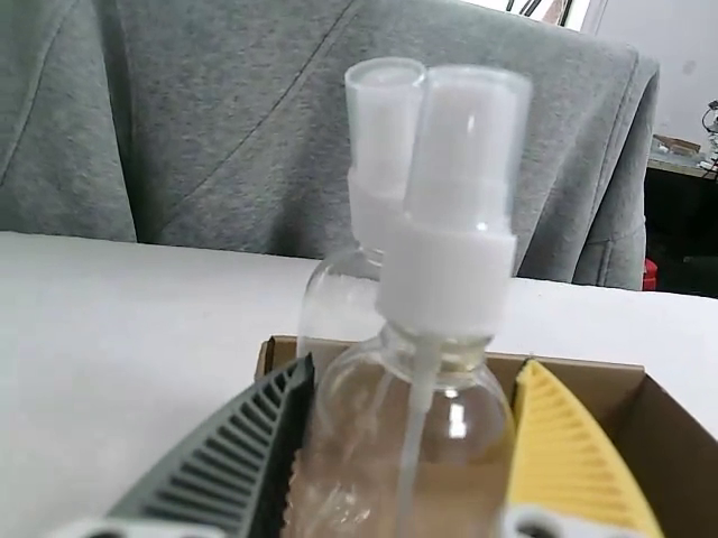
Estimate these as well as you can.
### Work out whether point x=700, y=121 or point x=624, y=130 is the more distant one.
Of point x=700, y=121 and point x=624, y=130, the more remote from the camera is point x=700, y=121.

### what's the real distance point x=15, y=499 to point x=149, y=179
The estimated distance from point x=149, y=179 to point x=15, y=499 is 22.6 cm.

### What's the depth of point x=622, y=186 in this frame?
The range from the camera to point x=622, y=186 is 39.7 cm.

